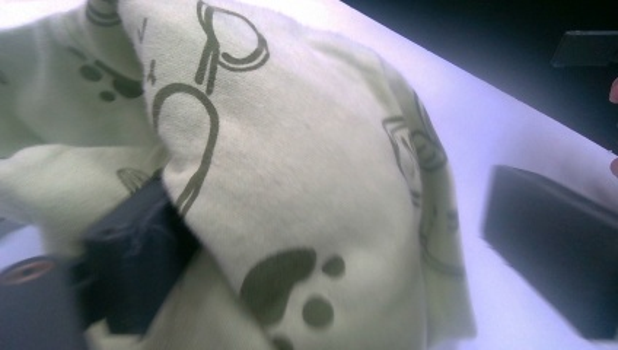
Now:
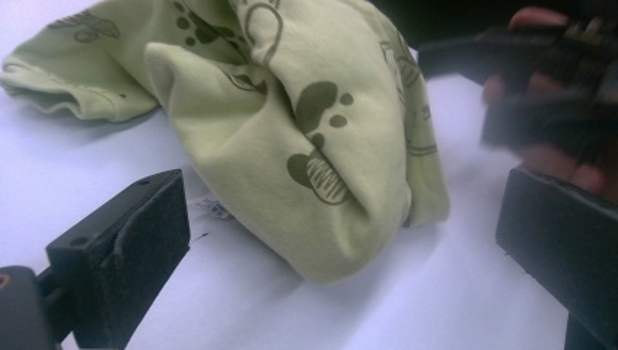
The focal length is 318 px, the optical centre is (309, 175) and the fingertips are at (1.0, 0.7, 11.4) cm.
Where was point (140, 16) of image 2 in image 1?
[26, 62]
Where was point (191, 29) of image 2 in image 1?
[105, 81]
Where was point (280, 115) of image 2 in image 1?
[217, 292]
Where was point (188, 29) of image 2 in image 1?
[101, 81]
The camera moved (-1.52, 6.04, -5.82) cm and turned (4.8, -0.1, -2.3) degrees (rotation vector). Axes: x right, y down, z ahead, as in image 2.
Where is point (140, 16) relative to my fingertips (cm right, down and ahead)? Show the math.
Match in image 1: (26, 62)
Lens distortion: small
With the camera's turn undone = (26, 62) rotated by (-4.8, 0.1, 2.3) degrees = (39, 81)
Parallax in x = 39 - 140 = -101 px
Pixels from centre = 39 - 309 = -270 px
Depth = (focal length * move right - pixels from centre * move ahead) / parallax = (318 * (-1.52) - (-270) * (-5.82)) / (-101) = (-483.36 - 1571.4) / (-101) = -2054.76 / (-101) = 20.3 cm
Right of the camera = (x - centre x) * depth / focal length = (140 - 309) * 20.3 / 318 = -10.8 cm
Down from the camera = (y - centre y) * depth / focal length = (16 - 175) * 20.3 / 318 = -10.2 cm
Offset = (right, down, depth) - fingertips = (-10.8, -10.2, 20.3) - (1.0, 0.7, 11.4) = (-11.8, -10.9, 8.9) cm
Between the fingers? no
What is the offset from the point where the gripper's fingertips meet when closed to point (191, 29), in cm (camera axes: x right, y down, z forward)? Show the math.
Match in image 1: (105, 81)
Lens distortion: small
With the camera's turn undone = (105, 81) rotated by (-4.8, 0.1, 2.3) degrees = (114, 102)
Parallax in x = 114 - 191 = -77 px
Pixels from centre = 114 - 309 = -195 px
Depth = (focal length * move right - pixels from centre * move ahead) / parallax = (318 * (-1.52) - (-195) * (-5.82)) / (-77) = (-483.36 - 1134.9) / (-77) = -1618.26 / (-77) = 21.0 cm
Right of the camera = (x - centre x) * depth / focal length = (191 - 309) * 21.0 / 318 = -7.8 cm
Down from the camera = (y - centre y) * depth / focal length = (29 - 175) * 21.0 / 318 = -9.6 cm
Offset = (right, down, depth) - fingertips = (-7.8, -9.6, 21.0) - (1.0, 0.7, 11.4) = (-8.8, -10.3, 9.6) cm
Between the fingers? no
